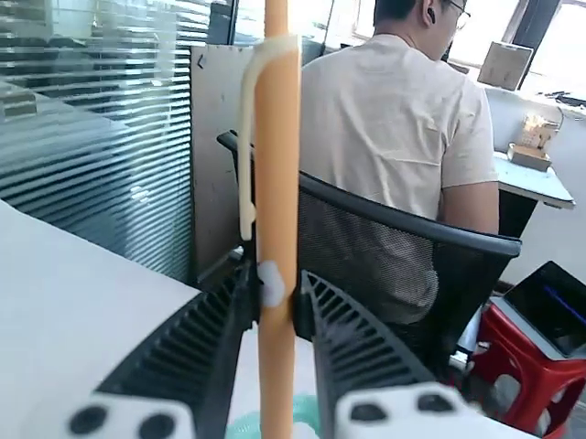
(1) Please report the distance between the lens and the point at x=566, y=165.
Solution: 213.3cm
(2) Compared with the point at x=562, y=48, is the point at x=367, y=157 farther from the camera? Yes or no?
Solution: No
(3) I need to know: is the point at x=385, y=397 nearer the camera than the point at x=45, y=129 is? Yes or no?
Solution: Yes
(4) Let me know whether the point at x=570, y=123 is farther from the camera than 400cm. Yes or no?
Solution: No
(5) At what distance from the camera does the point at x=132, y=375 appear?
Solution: 8.9cm
